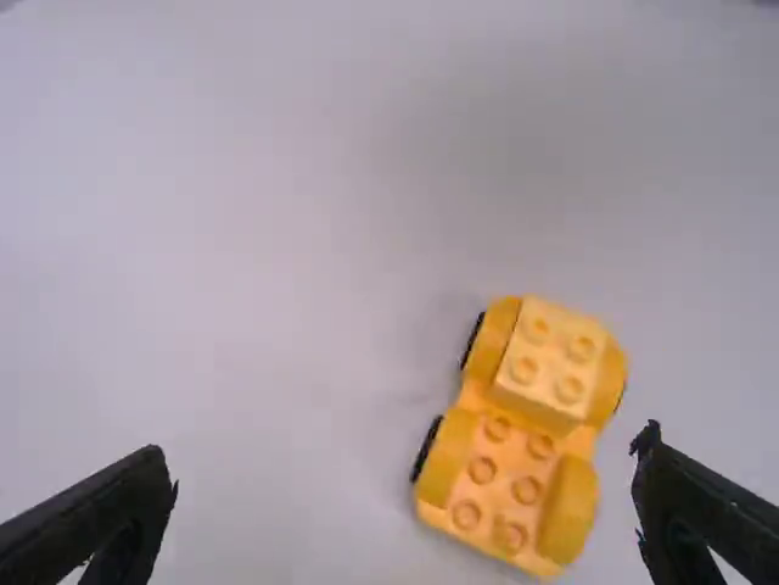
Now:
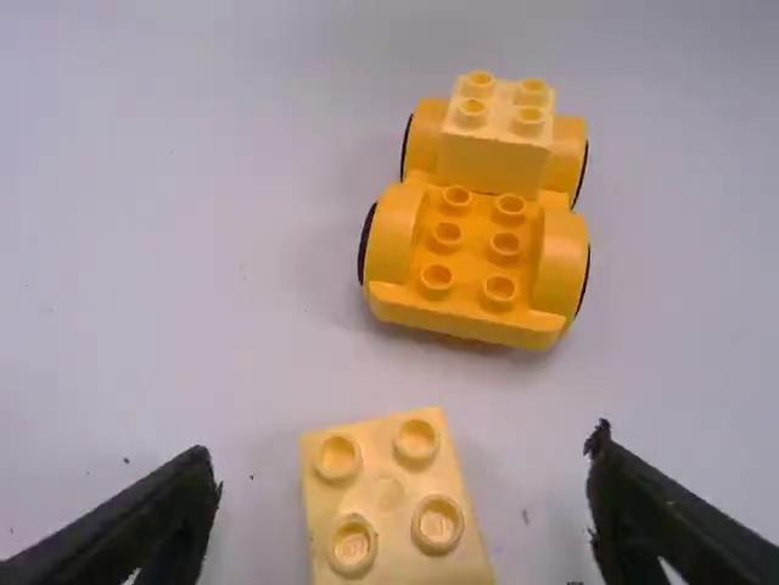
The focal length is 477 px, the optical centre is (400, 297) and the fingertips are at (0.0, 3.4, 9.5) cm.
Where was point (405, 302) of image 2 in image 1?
[441, 526]
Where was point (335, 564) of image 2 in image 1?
out of view
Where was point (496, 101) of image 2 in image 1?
[548, 355]
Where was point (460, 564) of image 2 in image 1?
out of view
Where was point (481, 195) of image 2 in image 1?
[520, 429]
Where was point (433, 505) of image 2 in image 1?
out of view
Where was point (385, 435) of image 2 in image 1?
out of view
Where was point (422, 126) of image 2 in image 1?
[489, 339]
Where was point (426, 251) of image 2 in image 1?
[466, 479]
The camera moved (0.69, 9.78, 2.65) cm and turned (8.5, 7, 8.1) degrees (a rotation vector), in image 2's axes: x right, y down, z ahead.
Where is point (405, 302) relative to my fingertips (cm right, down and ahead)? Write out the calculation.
In image 1: (441, 526)
Lens distortion: small
Without the rotation = (441, 526) rotated by (-8.5, -7, -8.1) degrees = (423, 613)
Shift in y = 613 − 302 = 311 px
Pixels from centre = 613 − 297 = 316 px
Depth = (focal length × move down − pixels from centre × move ahead) ÷ shift = (477 × 9.78 − 316 × 2.65) ÷ 311 = (4665.06 − 837.4) ÷ 311 = 3827.66 ÷ 311 = 12.3 cm
Right of the camera = (x − centre x) × depth ÷ focal length = (405 − 400) × 12.3 ÷ 477 = 0.1 cm
Down from the camera = (y − centre y) × depth ÷ focal length = (302 − 297) × 12.3 ÷ 477 = 0.1 cm
Offset = (right, down, depth) − fingertips = (0.1, 0.1, 12.3) − (0.0, 3.4, 9.5) = (0.1, -3.3, 2.8) cm
Between the fingers? no
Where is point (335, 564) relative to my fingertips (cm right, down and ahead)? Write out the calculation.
In image 1: out of view, so can't triangulate
Estimated depth ≈ 8.6 cm
Right of the camera = (x − centre x) × depth ÷ focal length = (335 − 400) × 8.6 ÷ 477 = -1.2 cm
Down from the camera = (y − centre y) × depth ÷ focal length = (564 − 297) × 8.6 ÷ 477 = 4.8 cm
Offset = (right, down, depth) − fingertips = (-1.2, 4.8, 8.6) − (0.0, 3.4, 9.5) = (-1.2, 1.4, -0.9) cm
Between the fingers? yes
